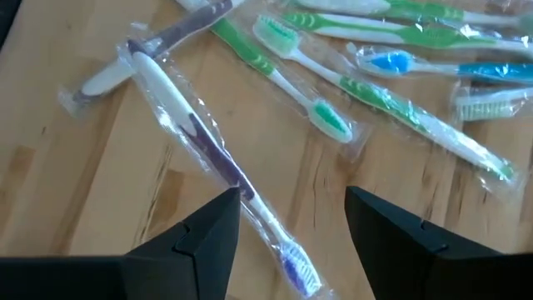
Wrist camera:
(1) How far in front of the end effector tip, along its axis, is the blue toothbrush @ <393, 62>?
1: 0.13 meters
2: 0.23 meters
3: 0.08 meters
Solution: 3
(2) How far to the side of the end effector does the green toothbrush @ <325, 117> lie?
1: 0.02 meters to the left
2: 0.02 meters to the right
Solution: 2
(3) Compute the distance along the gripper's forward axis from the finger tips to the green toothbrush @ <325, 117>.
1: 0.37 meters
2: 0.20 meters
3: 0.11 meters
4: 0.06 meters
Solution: 4
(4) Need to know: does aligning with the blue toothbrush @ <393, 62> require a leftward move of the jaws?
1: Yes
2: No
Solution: 2
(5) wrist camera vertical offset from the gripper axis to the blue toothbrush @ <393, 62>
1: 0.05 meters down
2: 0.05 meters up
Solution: 2
